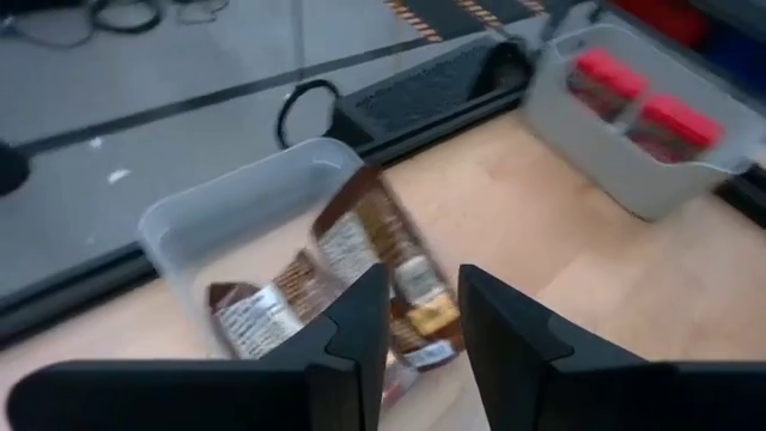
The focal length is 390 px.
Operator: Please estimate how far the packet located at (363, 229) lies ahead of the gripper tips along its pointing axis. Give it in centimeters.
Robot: around 12.6 centimetres
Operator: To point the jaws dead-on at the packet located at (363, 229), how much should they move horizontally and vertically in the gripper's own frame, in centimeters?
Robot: left: 2.5 centimetres / down: 3.2 centimetres
